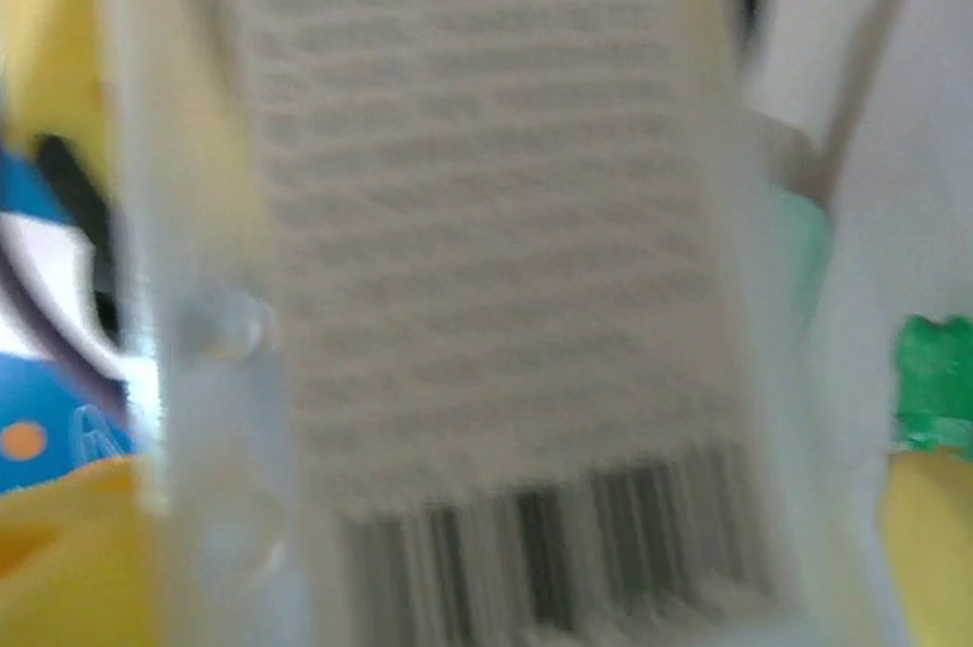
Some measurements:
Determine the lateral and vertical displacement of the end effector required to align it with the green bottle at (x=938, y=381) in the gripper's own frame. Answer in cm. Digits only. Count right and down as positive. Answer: [24.4, 22.3]
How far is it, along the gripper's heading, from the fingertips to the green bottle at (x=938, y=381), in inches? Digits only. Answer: 11.8
